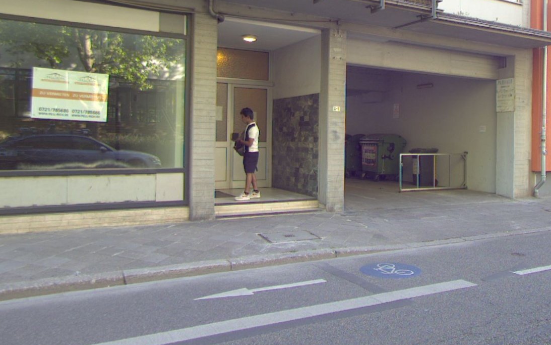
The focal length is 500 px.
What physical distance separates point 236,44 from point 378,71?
649 cm

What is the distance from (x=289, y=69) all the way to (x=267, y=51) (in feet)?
3.61

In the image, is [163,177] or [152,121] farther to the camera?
[152,121]

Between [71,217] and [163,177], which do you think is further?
[163,177]

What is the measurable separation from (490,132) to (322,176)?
5.54m

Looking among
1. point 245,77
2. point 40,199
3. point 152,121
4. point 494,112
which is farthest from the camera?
point 494,112

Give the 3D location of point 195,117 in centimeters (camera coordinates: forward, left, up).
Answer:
(830, 130, 87)

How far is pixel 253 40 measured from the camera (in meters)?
10.8

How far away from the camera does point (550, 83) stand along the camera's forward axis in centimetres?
1178

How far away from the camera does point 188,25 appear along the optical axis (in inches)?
323

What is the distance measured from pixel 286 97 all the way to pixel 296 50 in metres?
1.01

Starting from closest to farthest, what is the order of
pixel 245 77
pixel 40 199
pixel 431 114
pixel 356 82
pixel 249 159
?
pixel 40 199 < pixel 249 159 < pixel 245 77 < pixel 431 114 < pixel 356 82

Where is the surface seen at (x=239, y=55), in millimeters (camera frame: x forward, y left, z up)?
(11203, 805, 2531)

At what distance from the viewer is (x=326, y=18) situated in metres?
9.23

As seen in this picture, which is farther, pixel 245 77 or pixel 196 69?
pixel 245 77

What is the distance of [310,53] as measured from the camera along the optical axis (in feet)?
31.8

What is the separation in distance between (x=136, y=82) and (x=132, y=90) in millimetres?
484

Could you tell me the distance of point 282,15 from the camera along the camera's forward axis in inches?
348

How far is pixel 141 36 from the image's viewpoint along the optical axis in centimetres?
840

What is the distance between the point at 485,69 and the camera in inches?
465

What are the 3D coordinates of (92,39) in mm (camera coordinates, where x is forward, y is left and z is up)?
(8988, 3217, 2264)

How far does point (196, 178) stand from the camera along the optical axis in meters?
8.40

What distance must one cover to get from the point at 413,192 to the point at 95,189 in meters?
6.83
